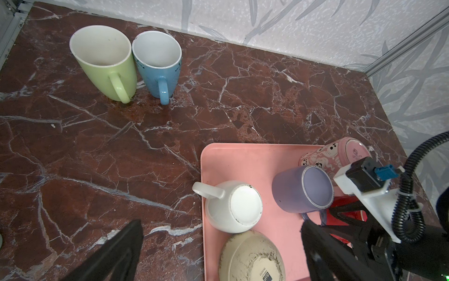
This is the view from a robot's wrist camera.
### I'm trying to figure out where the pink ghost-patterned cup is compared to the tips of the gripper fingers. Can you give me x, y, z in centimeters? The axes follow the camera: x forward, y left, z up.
[20.7, -22.8, 2.7]

